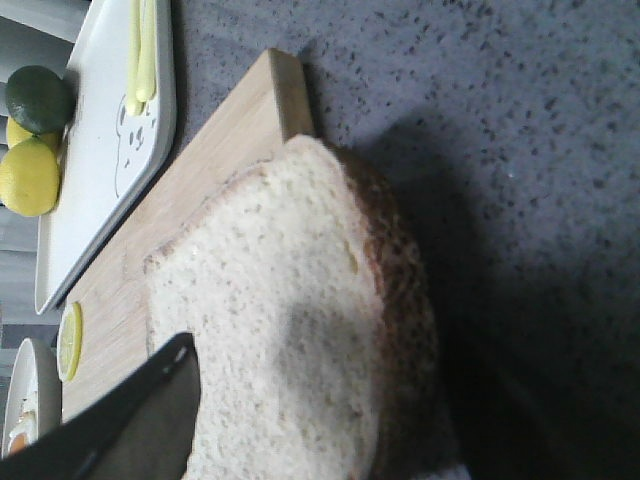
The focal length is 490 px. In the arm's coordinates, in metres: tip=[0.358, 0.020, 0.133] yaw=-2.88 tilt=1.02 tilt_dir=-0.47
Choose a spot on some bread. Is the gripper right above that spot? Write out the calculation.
Bread: pixel (292, 277)
Going straight down, the gripper lands at: (334, 363)
Gap right in the picture ≈ -0.016 m
Gap up in the picture ≈ 0.023 m
Picture right, in the arm's axes = (cos(yaw), sin(yaw)) = (cos(-2.88), sin(-2.88)) = (-0.966, -0.259)
Picture up, in the arm's axes = (-sin(yaw), cos(yaw)) = (0.259, -0.966)
Move = gap right · picture right + gap up · picture up = -0.016 · (-0.966, -0.259) + 0.023 · (0.259, -0.966) = (0.021, -0.018) m
Target = tip + move = (0.358, 0.020) + (0.021, -0.018) = (0.379, 0.002) m
Length of the move = √(0.021² + (-0.018)²) = 0.028 m
Lined up (within 0.02 m)? 0.028 ≥ 0.02, so no
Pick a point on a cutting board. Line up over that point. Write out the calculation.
Cutting board: pixel (265, 110)
Going straight down, the gripper lands at: (334, 363)
Gap right in the picture ≈ -0.055 m
Gap up in the picture ≈ 0.095 m
Picture right, in the arm's axes = (cos(yaw), sin(yaw)) = (cos(-2.88), sin(-2.88)) = (-0.966, -0.259)
Picture up, in the arm's axes = (-sin(yaw), cos(yaw)) = (0.259, -0.966)
Move = gap right · picture right + gap up · picture up = -0.055 · (-0.966, -0.259) + 0.095 · (0.259, -0.966) = (0.078, -0.078) m
Target = tip + move = (0.358, 0.020) + (0.078, -0.078) = (0.436, -0.058) m
Length of the move = √(0.078² + (-0.078)²) = 0.110 m
Lined up before moving (within 0.02 m)? 0.110 ≥ 0.02, so no
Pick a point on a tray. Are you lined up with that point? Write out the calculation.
Tray: pixel (116, 150)
Going straight down, the gripper lands at: (334, 363)
Gap right in the picture ≈ -0.306 m
Gap up in the picture ≈ 0.167 m
Picture right, in the arm's axes = (cos(yaw), sin(yaw)) = (cos(-2.88), sin(-2.88)) = (-0.966, -0.259)
Picture up, in the arm's axes = (-sin(yaw), cos(yaw)) = (0.259, -0.966)
Move = gap right · picture right + gap up · picture up = -0.306 · (-0.966, -0.259) + 0.167 · (0.259, -0.966) = (0.339, -0.082) m
Target = tip + move = (0.358, 0.020) + (0.339, -0.082) = (0.697, -0.062) m
Length of the move = √(0.339² + (-0.082)²) = 0.349 m
Lined up (within 0.02 m)? 0.349 ≥ 0.02, so no
